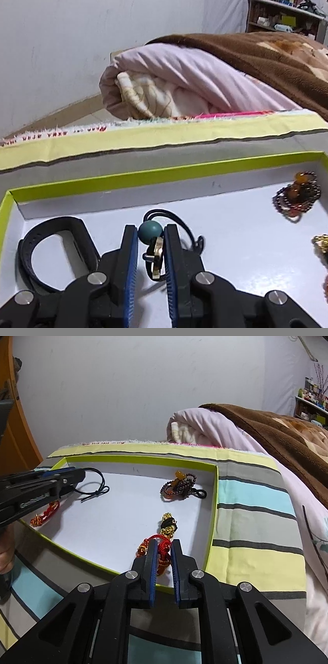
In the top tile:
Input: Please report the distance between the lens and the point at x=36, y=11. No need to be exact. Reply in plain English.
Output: Looks like 0.76 metres.
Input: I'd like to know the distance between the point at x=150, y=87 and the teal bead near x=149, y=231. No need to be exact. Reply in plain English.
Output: My estimate is 0.42 metres.
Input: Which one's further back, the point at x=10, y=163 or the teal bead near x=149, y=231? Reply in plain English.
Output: It would be the point at x=10, y=163.
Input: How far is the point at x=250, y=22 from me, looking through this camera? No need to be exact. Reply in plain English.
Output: Roughly 1.85 metres.
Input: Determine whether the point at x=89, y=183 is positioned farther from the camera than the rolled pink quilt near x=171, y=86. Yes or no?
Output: No.
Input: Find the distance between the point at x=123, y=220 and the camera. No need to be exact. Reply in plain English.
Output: Somewhere near 0.17 metres.
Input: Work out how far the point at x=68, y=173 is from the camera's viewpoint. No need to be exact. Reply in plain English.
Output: I'd estimate 0.20 metres.
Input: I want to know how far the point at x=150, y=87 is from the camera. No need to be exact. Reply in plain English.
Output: 0.49 metres.
